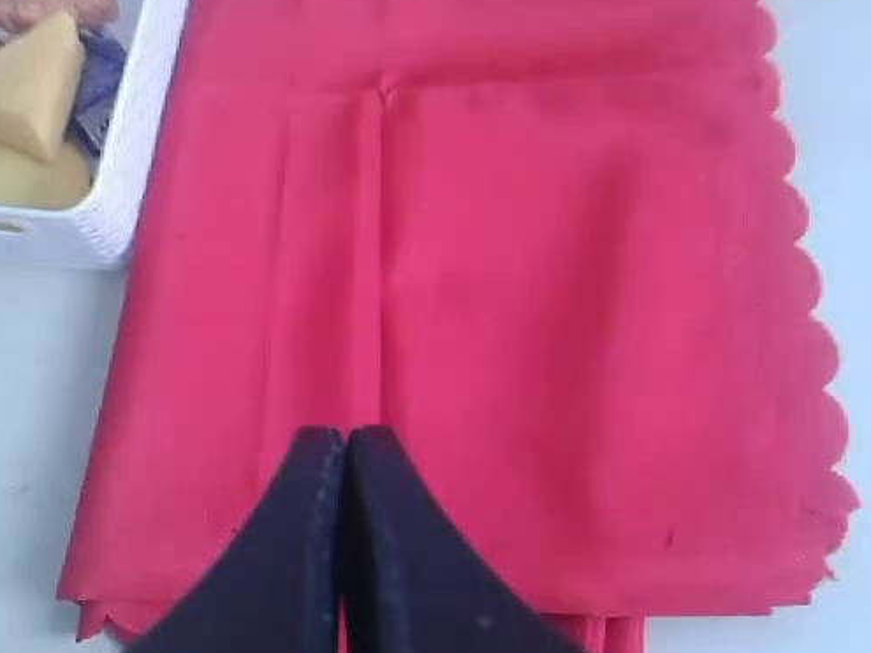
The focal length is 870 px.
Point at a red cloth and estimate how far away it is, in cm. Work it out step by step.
Position in the image: (484, 213)
Endpoints: (137, 238), (819, 294)
Size in the image = √((819 − 137)² + (294 − 238)²) = 684 px
Real size ≈ 34.3 cm
Depth = focal length × real size ÷ size in the image = 870 × 34.3 ÷ 684 = 43.6 cm
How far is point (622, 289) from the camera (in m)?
0.43
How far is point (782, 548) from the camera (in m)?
0.37
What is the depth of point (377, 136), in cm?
47.4
